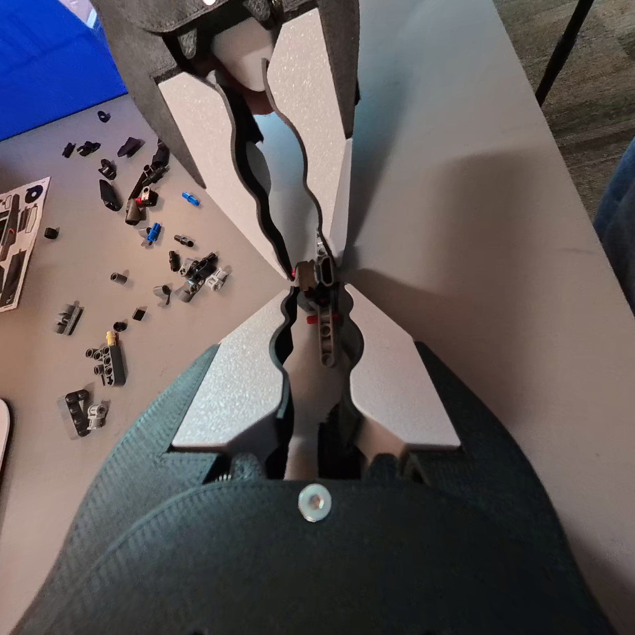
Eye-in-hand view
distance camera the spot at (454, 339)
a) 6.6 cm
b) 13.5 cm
b

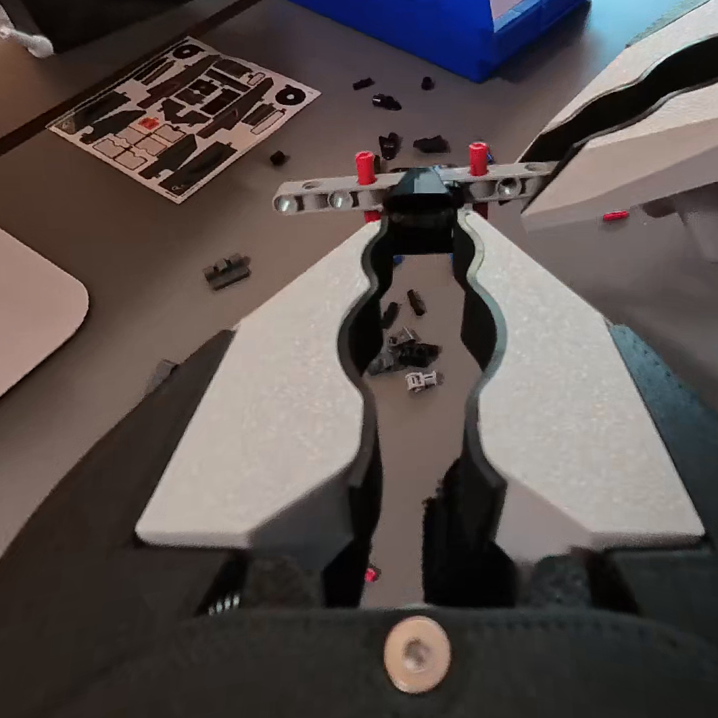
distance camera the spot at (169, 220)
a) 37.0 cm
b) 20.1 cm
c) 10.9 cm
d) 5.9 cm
a

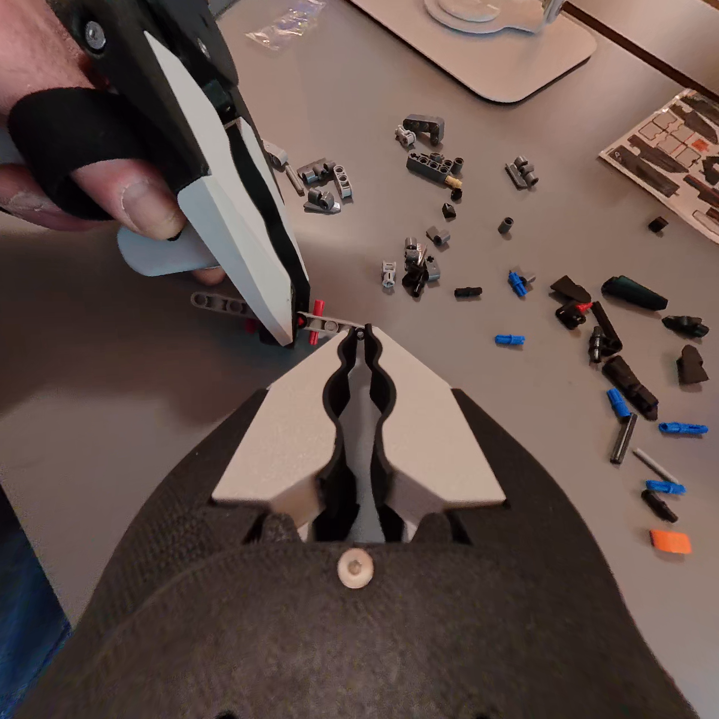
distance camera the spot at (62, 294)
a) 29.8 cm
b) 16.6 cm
b

